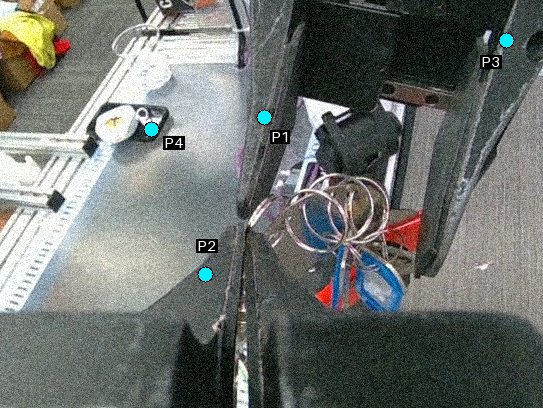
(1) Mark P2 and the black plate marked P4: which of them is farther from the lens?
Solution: The black plate marked P4.
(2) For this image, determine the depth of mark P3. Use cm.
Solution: 13.8 cm.
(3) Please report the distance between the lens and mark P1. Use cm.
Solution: 15.4 cm.
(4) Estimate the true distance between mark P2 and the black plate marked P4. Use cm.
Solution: 68.7 cm.
